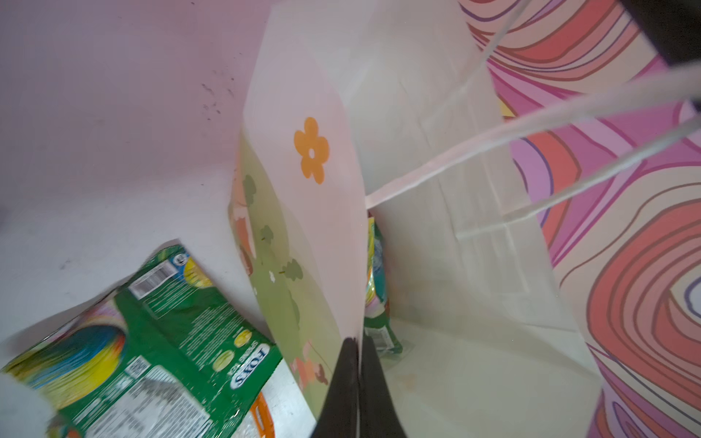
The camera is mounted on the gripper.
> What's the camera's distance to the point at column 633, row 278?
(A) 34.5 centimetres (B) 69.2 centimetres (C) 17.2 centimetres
A
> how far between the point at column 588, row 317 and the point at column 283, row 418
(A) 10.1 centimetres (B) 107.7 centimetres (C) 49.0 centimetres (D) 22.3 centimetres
C
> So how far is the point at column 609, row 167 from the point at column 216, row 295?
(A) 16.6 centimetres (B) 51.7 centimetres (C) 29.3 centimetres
B
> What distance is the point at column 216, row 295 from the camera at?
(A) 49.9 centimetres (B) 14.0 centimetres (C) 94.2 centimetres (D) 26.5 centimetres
D
